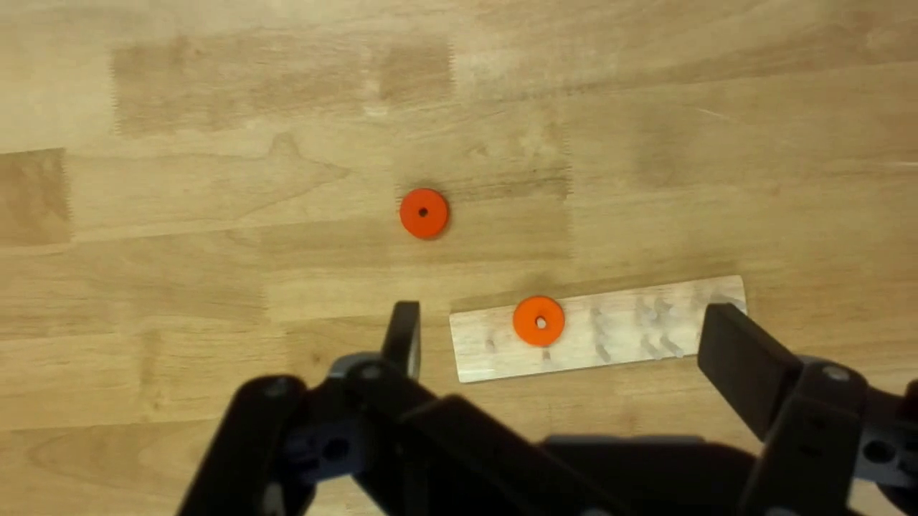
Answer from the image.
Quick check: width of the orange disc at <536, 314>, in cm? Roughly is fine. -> 4 centimeters or so.
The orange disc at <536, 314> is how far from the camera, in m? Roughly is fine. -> The orange disc at <536, 314> sits about 0.39 meters away.
